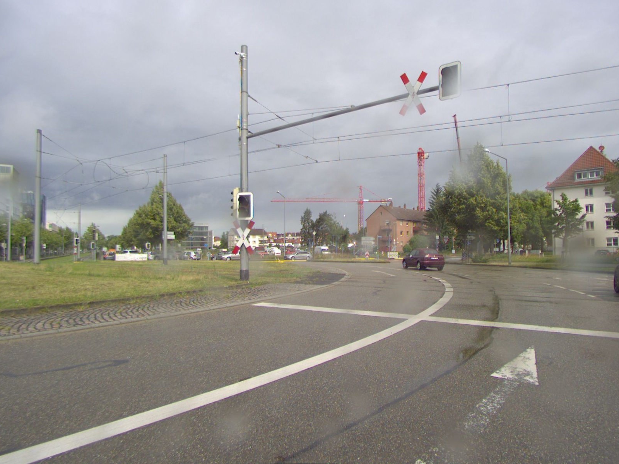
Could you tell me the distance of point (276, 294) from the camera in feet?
35.7

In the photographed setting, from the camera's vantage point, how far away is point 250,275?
1605 cm

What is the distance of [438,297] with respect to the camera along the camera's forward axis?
1040cm

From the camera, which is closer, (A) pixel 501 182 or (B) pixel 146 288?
(B) pixel 146 288

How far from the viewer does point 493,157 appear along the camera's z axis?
39698mm

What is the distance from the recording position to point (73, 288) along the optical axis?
407 inches

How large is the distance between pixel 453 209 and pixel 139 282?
34.5 m

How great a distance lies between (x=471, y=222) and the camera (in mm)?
42886

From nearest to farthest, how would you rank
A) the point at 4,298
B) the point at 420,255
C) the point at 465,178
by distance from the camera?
the point at 4,298
the point at 420,255
the point at 465,178

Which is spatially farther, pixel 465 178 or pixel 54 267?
pixel 465 178

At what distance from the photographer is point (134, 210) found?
240 feet

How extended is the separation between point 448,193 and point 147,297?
36.8 meters

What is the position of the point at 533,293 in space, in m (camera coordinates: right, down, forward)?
(6.98, 1.85, 11.87)

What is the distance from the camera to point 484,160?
128 ft

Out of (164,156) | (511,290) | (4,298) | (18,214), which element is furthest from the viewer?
(18,214)

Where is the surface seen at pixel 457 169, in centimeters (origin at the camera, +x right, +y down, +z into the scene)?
(1604, -653, 4141)

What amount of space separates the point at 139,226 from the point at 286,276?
67.0m

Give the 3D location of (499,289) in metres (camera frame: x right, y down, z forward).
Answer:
(6.18, 1.79, 12.39)

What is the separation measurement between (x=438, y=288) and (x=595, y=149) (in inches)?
2833

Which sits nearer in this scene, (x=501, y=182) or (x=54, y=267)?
(x=54, y=267)

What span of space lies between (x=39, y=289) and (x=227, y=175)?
6.71m

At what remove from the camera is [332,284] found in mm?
13645

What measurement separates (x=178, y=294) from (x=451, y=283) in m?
9.84
